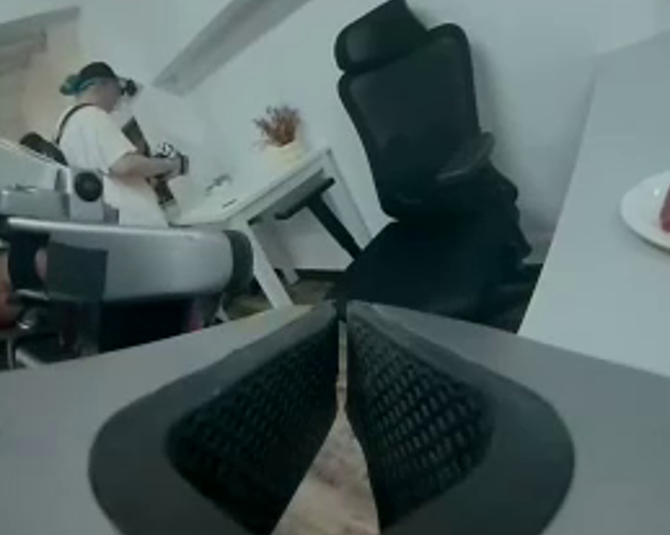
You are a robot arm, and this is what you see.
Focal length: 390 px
the surface at 247,308 depth value	2.5 m.
camera-to-surface at 249,24 distance	1.4 m.
the surface at 342,259 distance from viewpoint	2.1 m.
